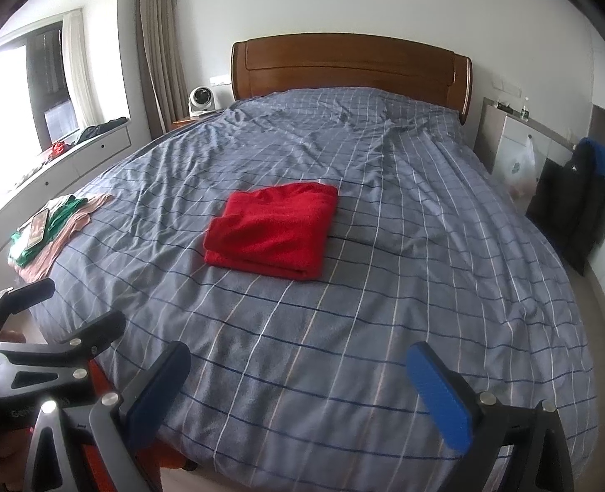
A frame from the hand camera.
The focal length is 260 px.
Q1. Which is nearer to the camera, would you say: the spot at pixel column 290, row 289 or the spot at pixel column 426, row 120? Return JSON.
A1. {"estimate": "spot at pixel column 290, row 289"}

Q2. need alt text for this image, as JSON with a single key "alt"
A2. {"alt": "Wide-angle view of a bedroom with a folded red cloth on a checked bed and black gripper jaws in the foreground"}

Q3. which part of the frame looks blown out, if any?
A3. the window at upper left

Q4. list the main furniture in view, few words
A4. bed, bedside cabinets, window-side drawer unit

